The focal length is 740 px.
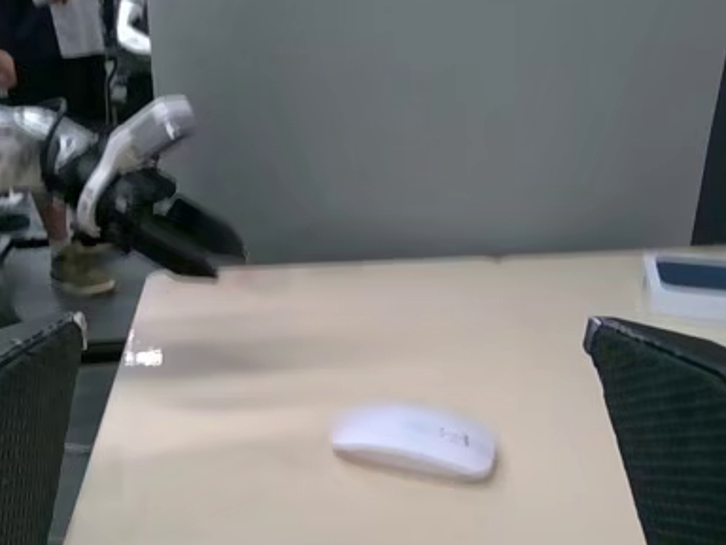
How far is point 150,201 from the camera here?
50.2 cm

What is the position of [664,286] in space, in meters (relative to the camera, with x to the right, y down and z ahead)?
(0.281, 0.014, 0.727)

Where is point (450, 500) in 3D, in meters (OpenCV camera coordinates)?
(0.053, 0.139, 0.459)

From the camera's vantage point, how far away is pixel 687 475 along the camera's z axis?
85 mm

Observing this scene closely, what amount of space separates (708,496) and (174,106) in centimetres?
45.8

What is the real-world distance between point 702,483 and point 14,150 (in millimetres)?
507

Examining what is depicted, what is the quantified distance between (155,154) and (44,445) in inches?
17.42

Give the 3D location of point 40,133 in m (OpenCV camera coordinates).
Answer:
(-0.229, -0.099, 0.507)

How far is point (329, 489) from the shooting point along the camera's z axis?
0.464 m

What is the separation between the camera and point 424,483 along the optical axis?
1.553 ft

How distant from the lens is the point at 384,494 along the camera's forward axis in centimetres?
46.2

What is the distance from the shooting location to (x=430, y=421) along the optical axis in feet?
1.694

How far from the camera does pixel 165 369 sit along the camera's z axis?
580 millimetres

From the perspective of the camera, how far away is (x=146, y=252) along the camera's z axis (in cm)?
51.2

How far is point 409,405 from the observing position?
530 millimetres
